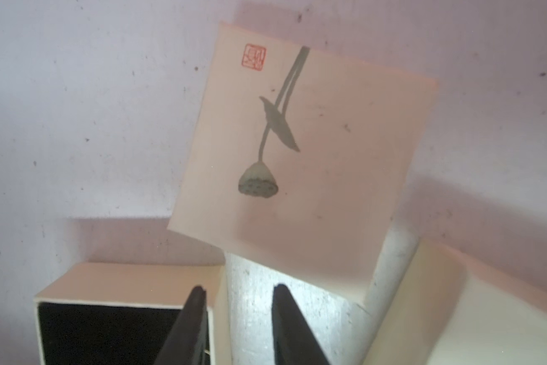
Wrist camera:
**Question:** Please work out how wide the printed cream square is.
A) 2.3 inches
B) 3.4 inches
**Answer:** B

